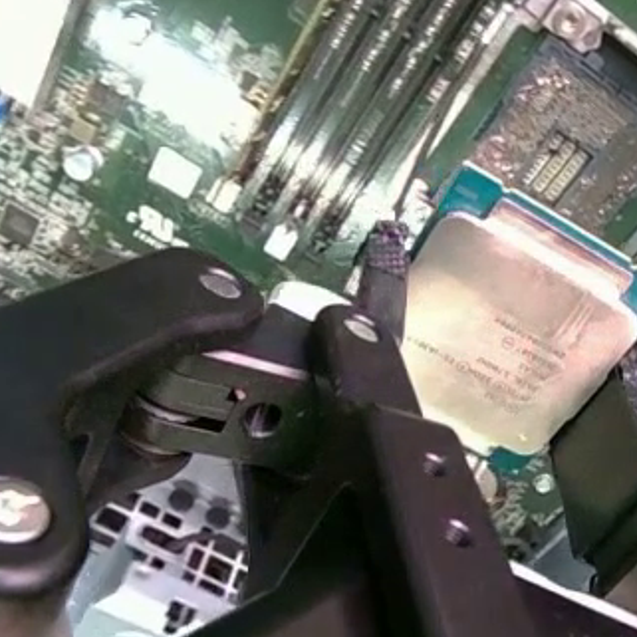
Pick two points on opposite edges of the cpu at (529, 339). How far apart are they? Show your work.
Real span ≈ 4.2 cm
Opposite edges: (409, 264), (598, 382)
Apparent span = √((598 − 409)² + (382 − 264)²) = 223 px
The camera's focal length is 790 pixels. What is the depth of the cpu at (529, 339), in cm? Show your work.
Depth = focal length × real span ÷ apparent span = 790 × 4.2 ÷ 223 = 14.9 cm
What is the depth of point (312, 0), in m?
0.214
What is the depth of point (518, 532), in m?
0.321
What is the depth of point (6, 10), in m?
0.209
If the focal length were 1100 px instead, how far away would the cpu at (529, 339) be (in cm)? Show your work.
Depth = focal length × real span ÷ apparent span = 1100 × 4.2 ÷ 223 = 20.7 cm
